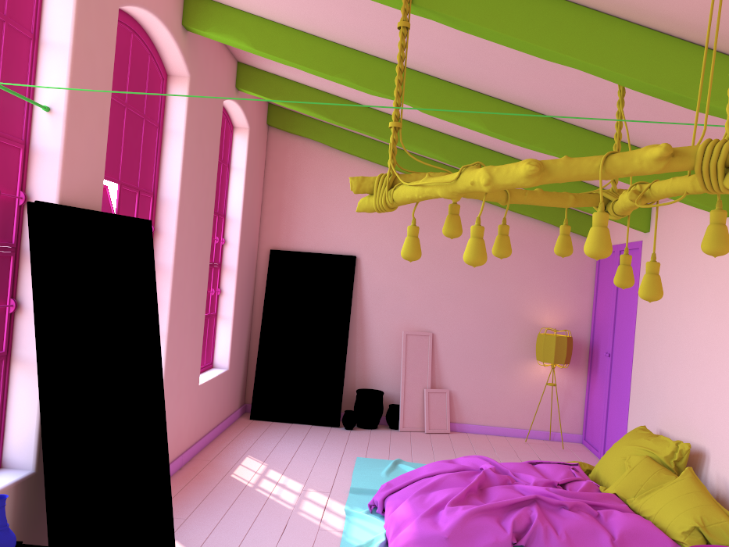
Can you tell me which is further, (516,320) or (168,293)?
(516,320)

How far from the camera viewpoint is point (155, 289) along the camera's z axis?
15.4ft

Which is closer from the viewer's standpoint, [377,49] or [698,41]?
[698,41]

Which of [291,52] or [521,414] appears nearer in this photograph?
[291,52]

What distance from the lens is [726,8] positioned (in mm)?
3036

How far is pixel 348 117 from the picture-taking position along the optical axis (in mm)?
7376

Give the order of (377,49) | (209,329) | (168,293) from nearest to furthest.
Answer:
(377,49)
(168,293)
(209,329)

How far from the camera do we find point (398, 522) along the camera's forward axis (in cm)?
507

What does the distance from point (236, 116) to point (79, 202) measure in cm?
417

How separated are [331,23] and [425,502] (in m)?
3.64

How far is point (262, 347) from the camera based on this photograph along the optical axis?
354 inches

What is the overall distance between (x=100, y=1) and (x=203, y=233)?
112 inches

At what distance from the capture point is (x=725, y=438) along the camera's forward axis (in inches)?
205

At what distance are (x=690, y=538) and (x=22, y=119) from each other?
496cm

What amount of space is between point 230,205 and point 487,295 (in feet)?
11.5

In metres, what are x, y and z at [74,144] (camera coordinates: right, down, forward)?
(-1.67, -0.74, 4.01)

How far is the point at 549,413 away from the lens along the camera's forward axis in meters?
9.09

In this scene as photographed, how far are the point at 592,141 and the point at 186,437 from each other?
4582 mm

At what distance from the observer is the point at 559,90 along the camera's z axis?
15.7 ft

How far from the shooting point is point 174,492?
584 centimetres

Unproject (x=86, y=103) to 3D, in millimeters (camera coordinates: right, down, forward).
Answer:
(-1643, -1004, 4110)

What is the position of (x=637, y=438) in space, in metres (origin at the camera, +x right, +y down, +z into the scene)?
(2.37, 1.44, 6.00)

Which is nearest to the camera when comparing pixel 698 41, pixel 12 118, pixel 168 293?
pixel 698 41
